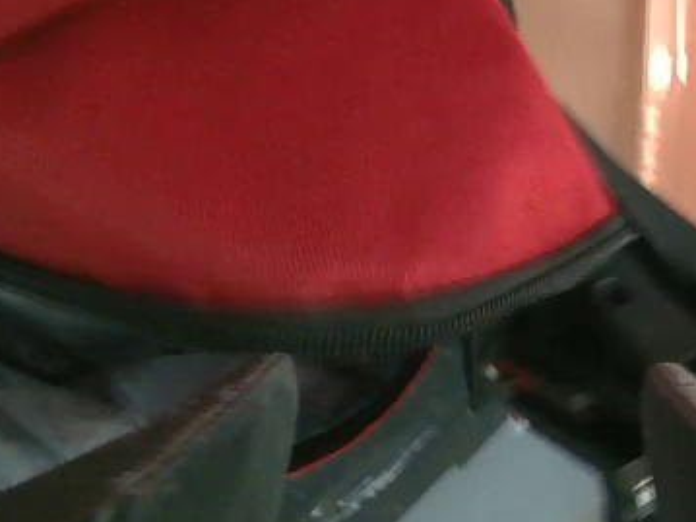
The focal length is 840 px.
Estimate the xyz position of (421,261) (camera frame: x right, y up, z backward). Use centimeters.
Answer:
(2.0, 0.0, -22.1)

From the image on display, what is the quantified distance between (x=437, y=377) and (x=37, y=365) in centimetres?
32.5

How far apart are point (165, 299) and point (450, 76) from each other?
0.341 ft

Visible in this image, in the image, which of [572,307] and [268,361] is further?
[572,307]

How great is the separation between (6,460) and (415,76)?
0.514 feet

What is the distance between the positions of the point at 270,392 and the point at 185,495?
35mm

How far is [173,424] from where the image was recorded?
0.374ft

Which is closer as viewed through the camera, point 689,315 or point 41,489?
point 41,489

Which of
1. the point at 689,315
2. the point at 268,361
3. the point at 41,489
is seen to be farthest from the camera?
the point at 689,315

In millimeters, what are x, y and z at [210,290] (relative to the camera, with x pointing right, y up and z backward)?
(-33, -7, -221)

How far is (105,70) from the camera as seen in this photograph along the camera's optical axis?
0.244 metres

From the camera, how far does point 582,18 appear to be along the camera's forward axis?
1.436ft

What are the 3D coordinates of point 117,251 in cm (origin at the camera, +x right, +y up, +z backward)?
(-5.7, 0.3, -22.6)

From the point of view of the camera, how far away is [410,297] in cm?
21.7

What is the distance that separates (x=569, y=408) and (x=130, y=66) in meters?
0.158

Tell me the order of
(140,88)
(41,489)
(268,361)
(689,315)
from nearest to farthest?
(41,489)
(268,361)
(689,315)
(140,88)

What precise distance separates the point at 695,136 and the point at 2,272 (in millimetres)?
342

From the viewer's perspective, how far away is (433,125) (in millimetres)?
242

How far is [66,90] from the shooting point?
0.240 meters

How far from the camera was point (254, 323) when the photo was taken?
21.8 cm

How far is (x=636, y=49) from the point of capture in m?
0.415

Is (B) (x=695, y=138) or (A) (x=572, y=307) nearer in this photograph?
(A) (x=572, y=307)

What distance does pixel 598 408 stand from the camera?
0.763 feet
